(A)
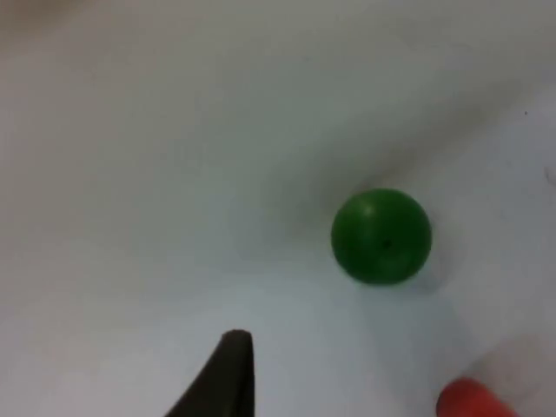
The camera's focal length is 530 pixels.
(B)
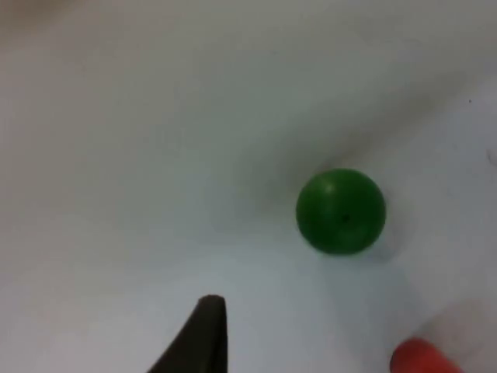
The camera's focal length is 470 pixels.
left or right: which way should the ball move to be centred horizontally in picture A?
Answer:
left
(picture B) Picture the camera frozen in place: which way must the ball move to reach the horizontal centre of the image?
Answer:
left
